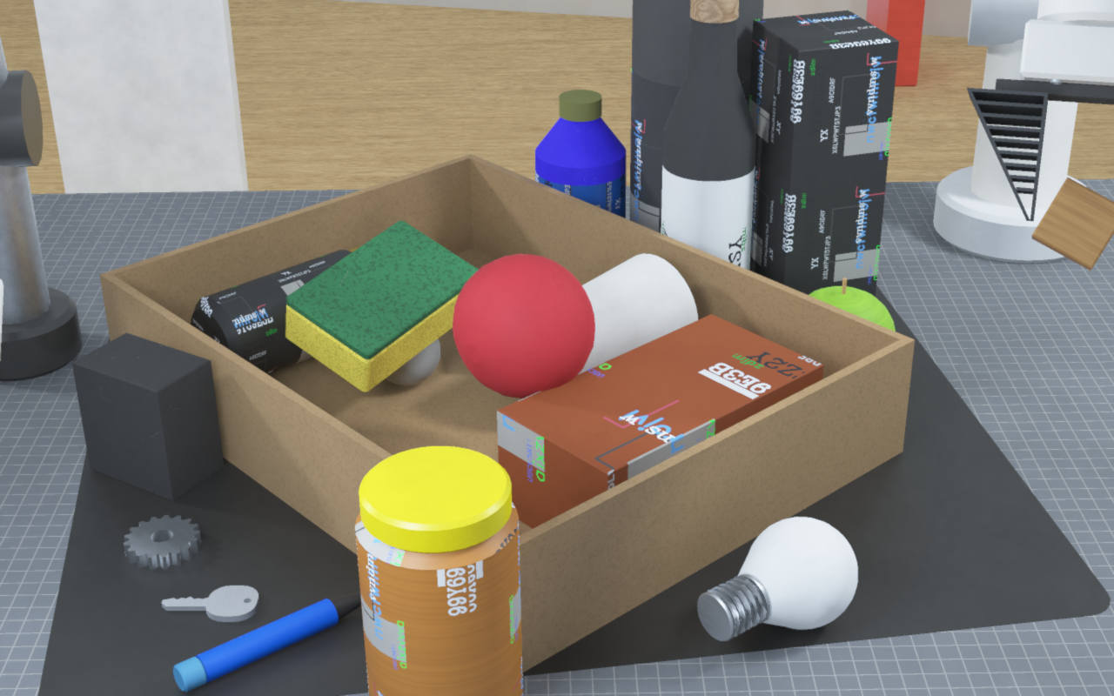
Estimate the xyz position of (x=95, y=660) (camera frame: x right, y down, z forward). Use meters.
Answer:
(-0.227, 0.154, 0.793)

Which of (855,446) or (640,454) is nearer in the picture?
(640,454)

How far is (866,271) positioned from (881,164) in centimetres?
7.6

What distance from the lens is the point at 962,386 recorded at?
1026mm

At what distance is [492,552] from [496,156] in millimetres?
2878

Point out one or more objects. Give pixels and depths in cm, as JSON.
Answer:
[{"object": "jar", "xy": [439, 575], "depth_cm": 68.2}, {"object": "bottle", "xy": [710, 143], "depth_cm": 101.8}]

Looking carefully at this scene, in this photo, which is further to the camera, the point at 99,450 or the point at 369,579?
the point at 99,450

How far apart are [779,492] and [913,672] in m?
0.138

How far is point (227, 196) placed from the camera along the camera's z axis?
4.310ft

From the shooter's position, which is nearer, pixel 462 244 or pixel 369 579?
pixel 369 579

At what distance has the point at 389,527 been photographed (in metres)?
0.680

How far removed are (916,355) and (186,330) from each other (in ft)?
1.538

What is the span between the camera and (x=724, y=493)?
84.6cm

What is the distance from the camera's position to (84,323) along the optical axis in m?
1.116

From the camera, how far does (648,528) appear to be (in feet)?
2.662

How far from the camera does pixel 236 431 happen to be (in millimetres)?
934

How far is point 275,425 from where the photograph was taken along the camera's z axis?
0.893m

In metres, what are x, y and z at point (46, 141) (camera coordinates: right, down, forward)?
(-1.147, -0.465, 3.627)
